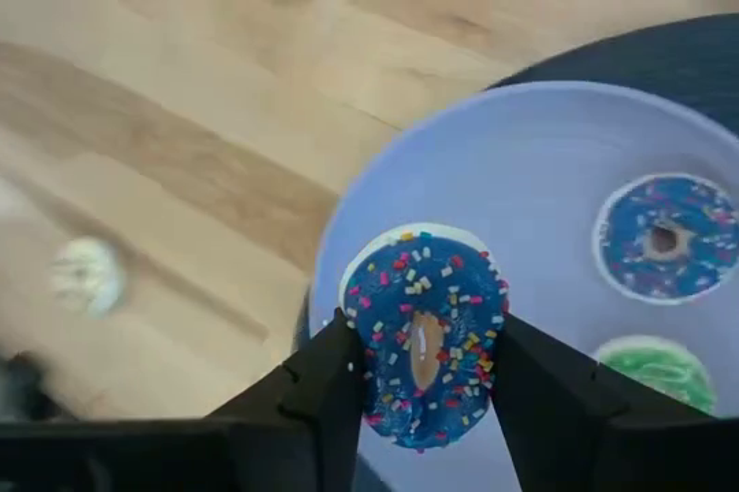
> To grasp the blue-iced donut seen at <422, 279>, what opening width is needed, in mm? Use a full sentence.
From the image, the width of the blue-iced donut seen at <422, 279> is estimated at 28 mm.
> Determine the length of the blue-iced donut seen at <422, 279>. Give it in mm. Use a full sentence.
The true length of the blue-iced donut seen at <422, 279>, not its pixel size, is 46 mm.
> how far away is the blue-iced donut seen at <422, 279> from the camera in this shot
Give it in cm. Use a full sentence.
The camera is separated from the blue-iced donut seen at <422, 279> by 8.9 cm.
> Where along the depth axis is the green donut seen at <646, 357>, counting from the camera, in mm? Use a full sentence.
From the lens, the green donut seen at <646, 357> is about 165 mm away.
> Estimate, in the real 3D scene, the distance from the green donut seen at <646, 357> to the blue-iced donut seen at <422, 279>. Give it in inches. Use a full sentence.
The green donut seen at <646, 357> and the blue-iced donut seen at <422, 279> sit about 4.9 in from each other.
